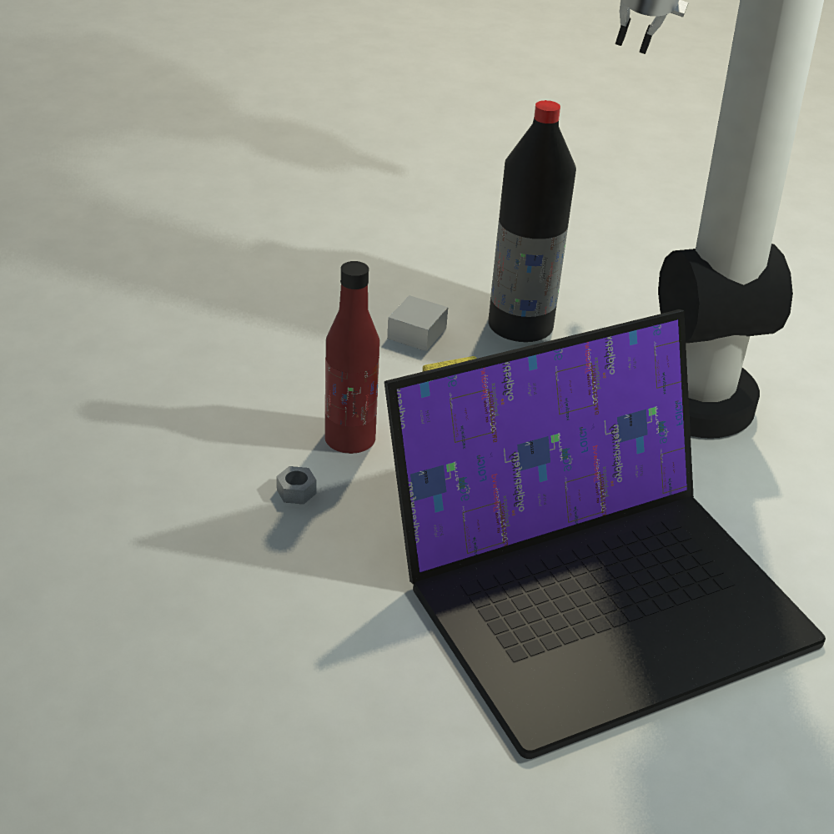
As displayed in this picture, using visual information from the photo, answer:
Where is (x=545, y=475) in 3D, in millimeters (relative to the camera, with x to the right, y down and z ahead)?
(135, 62, 1336)

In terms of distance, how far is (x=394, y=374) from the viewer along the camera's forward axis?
1599 millimetres

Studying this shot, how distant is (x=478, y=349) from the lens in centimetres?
165.3

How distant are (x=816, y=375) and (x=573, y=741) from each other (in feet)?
2.312

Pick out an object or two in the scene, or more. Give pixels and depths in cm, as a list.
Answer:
- bottle (352, 367): 139.7 cm

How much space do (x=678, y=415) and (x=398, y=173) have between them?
31.63 inches

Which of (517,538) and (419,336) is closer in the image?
(517,538)

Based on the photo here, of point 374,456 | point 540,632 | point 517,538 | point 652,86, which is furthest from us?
point 652,86

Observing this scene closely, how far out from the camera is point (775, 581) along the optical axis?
1.345 m

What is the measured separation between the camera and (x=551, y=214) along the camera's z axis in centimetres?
155.8

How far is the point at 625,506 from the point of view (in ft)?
4.564

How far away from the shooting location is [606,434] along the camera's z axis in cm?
135.7

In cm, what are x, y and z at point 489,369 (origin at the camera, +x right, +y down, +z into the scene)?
(7.2, -4.8, 127.6)

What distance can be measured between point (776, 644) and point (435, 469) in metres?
0.378

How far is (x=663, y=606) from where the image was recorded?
1.289m

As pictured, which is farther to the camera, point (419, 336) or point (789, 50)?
point (419, 336)

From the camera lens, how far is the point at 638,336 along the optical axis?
1345mm

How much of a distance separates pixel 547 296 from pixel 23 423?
66.3 cm
